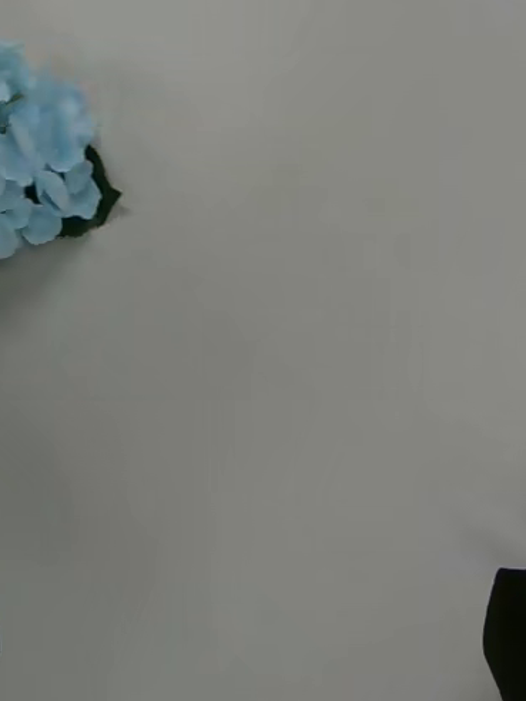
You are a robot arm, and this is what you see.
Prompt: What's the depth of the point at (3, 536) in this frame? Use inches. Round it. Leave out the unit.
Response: 14

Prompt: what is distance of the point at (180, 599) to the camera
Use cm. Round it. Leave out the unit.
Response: 32

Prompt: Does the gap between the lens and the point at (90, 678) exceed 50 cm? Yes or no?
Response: No

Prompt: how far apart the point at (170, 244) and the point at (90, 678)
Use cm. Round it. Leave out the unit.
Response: 26

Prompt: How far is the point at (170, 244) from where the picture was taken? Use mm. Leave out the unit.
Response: 356

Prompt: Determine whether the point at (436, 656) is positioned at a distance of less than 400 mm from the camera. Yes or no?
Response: Yes

